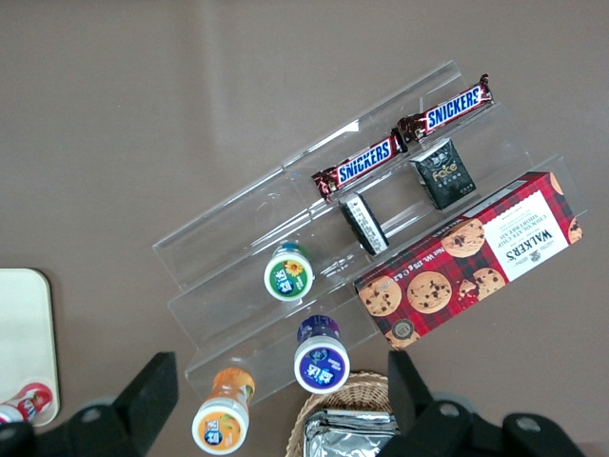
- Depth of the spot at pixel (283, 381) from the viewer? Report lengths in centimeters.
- 52.3 centimeters
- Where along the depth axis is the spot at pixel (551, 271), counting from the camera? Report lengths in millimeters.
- 600 millimeters
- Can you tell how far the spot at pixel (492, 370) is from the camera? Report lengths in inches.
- 24.4 inches
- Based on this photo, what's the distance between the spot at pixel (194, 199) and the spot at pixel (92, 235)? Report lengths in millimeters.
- 166 millimeters
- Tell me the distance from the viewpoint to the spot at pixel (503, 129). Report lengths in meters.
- 0.570 meters
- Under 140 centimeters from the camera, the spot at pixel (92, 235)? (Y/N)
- Y
